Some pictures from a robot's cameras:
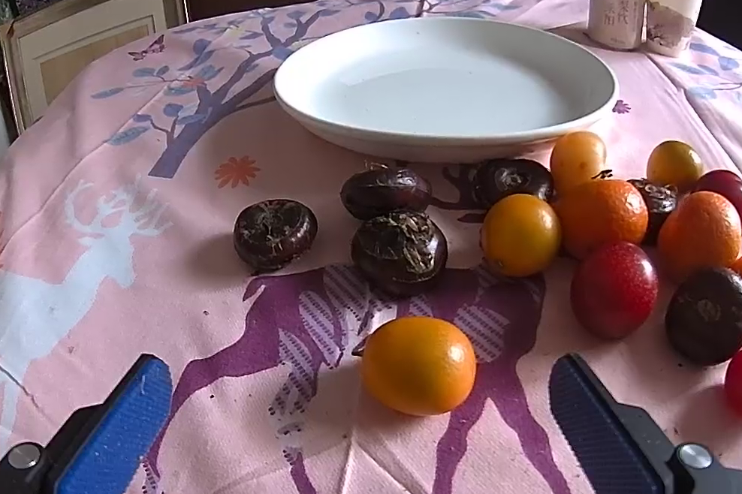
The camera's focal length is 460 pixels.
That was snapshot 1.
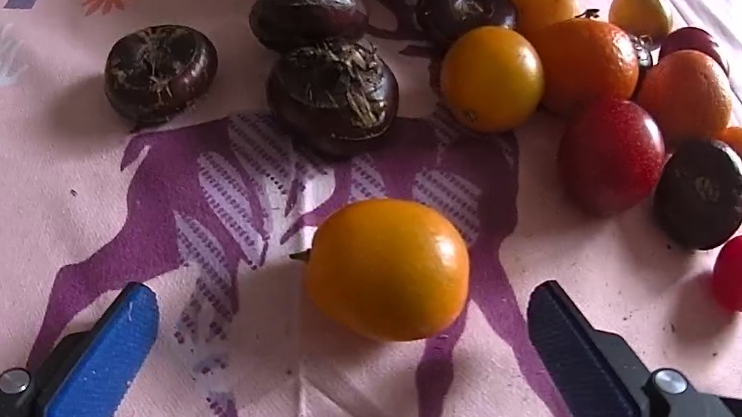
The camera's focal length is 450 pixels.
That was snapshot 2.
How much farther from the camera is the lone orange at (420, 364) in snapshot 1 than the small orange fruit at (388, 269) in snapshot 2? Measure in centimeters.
4.9
